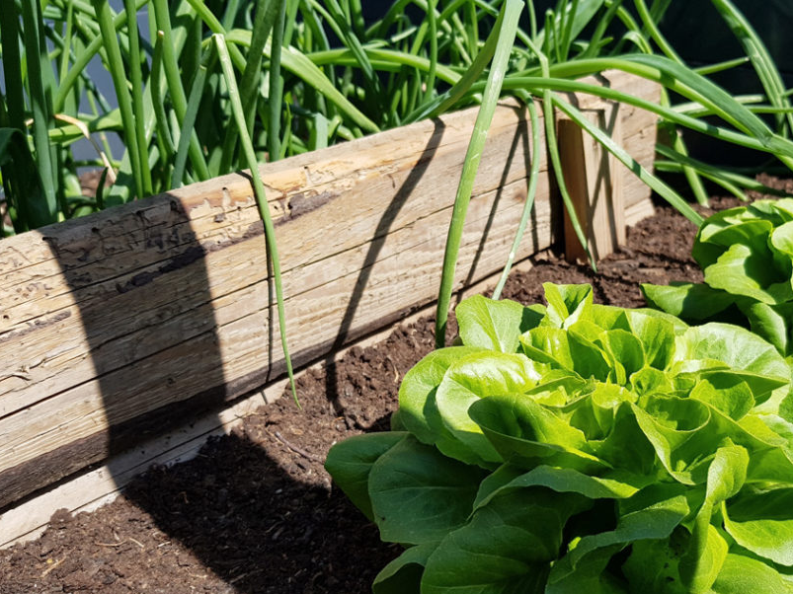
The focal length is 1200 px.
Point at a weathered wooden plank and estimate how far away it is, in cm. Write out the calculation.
Pixel: (592, 186)
Edges: (590, 110), (594, 259)
Span in pixels = sqrt((594 - 590)^2 + (259 - 110)^2) = 149 px
Actual span: about 11.6 cm
Distance from the camera = focal length * actual span / span in pixels = 1200 * 11.6 / 149 = 93.4 cm
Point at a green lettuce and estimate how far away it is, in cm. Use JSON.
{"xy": [605, 495], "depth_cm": 54.7}
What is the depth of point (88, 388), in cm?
65.9
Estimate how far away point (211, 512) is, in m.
0.694
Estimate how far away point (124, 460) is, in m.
0.707
